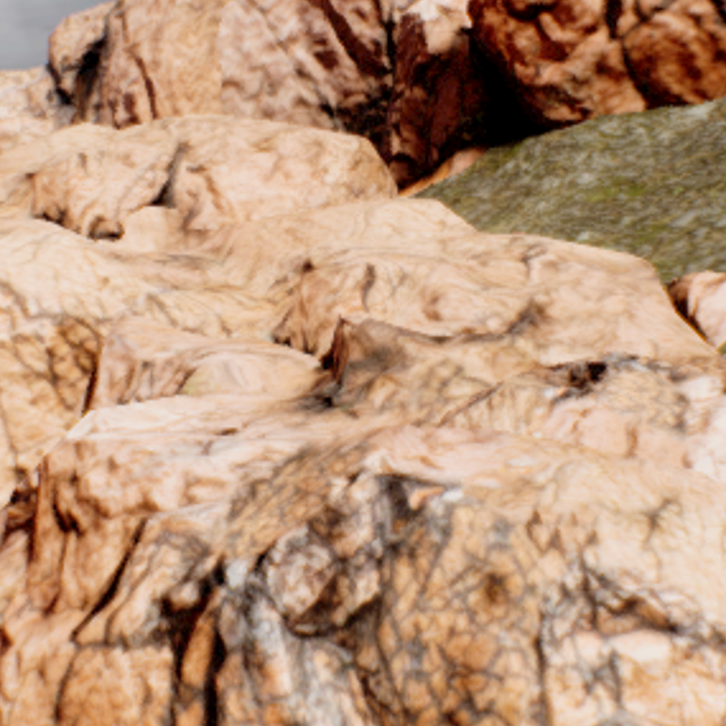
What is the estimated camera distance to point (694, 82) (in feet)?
146

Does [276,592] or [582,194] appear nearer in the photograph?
[276,592]

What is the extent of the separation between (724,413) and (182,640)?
1152 cm

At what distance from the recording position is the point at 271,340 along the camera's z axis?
30285 mm

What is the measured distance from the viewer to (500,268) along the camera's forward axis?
2939 cm

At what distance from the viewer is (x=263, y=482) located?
15.6m

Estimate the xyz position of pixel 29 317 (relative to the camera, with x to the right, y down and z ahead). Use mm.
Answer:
(-12075, -1800, 29021)

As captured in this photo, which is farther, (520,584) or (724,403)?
(724,403)

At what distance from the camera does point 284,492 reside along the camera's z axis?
14.7 metres

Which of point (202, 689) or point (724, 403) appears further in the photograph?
point (724, 403)

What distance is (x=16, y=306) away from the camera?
29.1 meters

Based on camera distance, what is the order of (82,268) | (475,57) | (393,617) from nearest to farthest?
(393,617) < (82,268) < (475,57)

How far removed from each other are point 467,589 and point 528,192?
3524 centimetres

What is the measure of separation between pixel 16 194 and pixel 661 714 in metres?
48.0

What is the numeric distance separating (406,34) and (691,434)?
5111 centimetres

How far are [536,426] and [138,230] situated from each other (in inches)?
1305

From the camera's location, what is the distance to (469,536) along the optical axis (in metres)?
12.6

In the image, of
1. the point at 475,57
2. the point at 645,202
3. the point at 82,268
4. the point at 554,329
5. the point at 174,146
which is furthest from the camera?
the point at 475,57

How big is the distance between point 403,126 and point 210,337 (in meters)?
35.3

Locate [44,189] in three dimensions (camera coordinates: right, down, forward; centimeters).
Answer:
(-1861, -1028, 4598)

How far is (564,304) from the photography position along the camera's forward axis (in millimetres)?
26756

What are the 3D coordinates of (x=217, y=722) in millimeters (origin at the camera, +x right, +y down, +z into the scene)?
(-2125, 5071, 12456)

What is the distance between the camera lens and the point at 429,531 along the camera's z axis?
12927 mm
